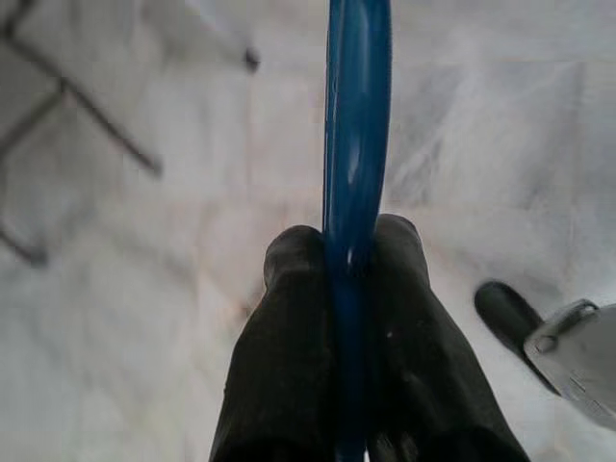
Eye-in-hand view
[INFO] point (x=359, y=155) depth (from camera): 7.0 centimeters
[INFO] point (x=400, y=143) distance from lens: 68.0 centimeters
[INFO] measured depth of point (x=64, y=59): 96.7 centimeters
